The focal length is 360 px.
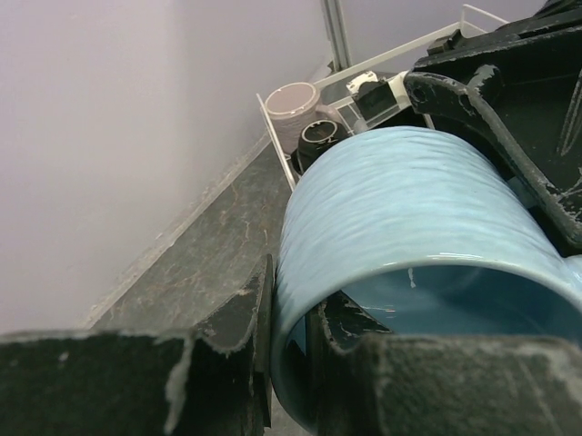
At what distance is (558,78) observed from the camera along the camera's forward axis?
0.450 feet

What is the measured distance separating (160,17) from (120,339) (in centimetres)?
60.7

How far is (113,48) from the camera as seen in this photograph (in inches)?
19.09

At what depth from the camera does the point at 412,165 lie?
111 mm

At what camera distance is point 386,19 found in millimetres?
759

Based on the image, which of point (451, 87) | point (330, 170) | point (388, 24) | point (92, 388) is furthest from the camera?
point (388, 24)

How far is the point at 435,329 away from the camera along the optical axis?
5.73 inches

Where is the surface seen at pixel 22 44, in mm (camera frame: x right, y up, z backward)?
(-322, 203, -412)

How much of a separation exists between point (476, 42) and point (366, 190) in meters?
0.113

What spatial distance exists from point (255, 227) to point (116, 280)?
0.249 meters

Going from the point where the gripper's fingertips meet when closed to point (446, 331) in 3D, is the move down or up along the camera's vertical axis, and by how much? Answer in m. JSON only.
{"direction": "down", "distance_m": 0.027}

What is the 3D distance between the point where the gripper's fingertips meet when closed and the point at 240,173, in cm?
58.8

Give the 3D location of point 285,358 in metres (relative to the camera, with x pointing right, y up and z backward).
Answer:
(-0.003, -0.042, -0.106)

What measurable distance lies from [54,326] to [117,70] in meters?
0.397

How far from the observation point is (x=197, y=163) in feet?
2.118

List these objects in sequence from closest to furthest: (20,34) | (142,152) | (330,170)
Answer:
1. (330,170)
2. (20,34)
3. (142,152)

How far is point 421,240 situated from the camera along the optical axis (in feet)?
0.271

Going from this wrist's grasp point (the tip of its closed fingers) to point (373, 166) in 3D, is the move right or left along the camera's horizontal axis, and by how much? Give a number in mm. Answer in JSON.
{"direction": "right", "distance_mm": 27}

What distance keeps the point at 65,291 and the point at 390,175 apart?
586 millimetres

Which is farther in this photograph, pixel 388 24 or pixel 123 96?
pixel 388 24

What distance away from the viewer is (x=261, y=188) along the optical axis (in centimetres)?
66.7

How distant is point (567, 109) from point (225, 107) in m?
0.605

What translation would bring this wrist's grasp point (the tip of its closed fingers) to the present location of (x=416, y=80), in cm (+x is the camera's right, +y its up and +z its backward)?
(6.1, 8.6, -2.2)

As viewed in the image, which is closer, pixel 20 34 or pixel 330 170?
pixel 330 170

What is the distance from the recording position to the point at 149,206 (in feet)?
1.959

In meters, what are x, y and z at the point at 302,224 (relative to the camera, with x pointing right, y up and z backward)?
(0.002, -0.002, -0.116)

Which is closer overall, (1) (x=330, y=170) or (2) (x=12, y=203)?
(1) (x=330, y=170)
